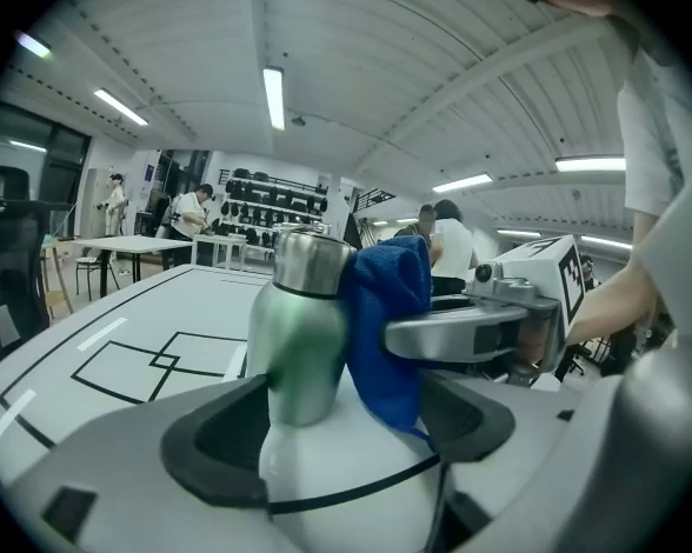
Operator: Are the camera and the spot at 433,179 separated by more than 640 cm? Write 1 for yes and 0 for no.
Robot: 0
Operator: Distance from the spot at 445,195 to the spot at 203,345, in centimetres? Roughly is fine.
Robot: About 453 cm.
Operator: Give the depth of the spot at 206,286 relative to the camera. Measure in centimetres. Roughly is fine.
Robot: About 31 cm.
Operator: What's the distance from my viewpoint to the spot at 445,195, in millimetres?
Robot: About 3510 mm.
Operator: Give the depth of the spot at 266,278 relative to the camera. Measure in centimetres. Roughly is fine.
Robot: About 48 cm.
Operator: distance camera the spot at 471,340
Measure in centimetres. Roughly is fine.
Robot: About 10 cm.
